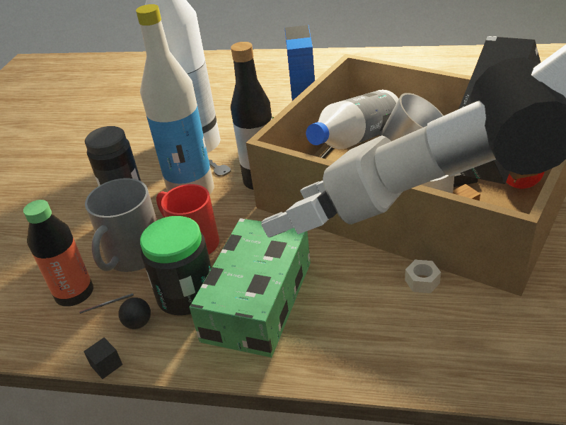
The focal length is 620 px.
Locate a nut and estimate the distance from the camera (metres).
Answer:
[422,270], 0.806 metres

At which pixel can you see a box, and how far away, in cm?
(251, 289), 73.2 cm

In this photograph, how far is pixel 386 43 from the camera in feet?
9.244

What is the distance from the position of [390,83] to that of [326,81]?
0.371ft

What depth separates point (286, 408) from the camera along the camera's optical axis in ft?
2.300

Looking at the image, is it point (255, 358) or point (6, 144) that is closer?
point (255, 358)

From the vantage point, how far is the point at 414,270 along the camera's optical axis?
0.802 meters

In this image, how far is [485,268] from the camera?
0.773m

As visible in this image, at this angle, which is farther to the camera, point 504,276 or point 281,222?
point 504,276

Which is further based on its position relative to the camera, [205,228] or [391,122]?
[391,122]

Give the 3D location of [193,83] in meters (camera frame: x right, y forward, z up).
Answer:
(-0.145, 1.002, 0.208)

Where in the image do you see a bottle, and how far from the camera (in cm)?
[171,109], 87.3 cm

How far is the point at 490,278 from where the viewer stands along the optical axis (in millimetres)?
779

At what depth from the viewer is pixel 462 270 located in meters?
0.796

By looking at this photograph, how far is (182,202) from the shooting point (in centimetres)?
89.2

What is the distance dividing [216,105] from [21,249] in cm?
46.9

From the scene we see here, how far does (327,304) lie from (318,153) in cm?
33.6

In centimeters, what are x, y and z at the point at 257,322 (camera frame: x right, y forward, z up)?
(-2.8, 69.7, -12.4)

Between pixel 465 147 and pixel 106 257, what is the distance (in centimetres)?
56.1

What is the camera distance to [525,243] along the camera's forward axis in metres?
0.717
